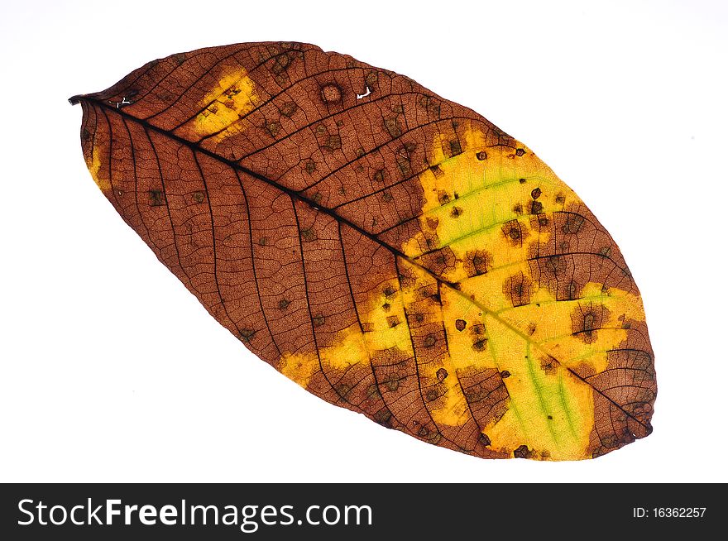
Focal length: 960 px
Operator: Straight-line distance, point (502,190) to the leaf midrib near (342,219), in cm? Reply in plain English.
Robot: About 3.3 cm.
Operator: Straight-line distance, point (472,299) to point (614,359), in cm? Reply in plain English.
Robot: About 3.3 cm.
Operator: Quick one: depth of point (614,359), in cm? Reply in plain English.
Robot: The camera is 20.2 cm from point (614,359).
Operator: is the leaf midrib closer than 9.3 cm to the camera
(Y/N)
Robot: N
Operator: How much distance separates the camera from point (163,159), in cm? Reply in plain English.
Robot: The depth is 19.2 cm.
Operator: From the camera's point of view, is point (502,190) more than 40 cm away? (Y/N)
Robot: N
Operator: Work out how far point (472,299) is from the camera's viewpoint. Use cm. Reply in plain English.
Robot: The depth is 19.9 cm.
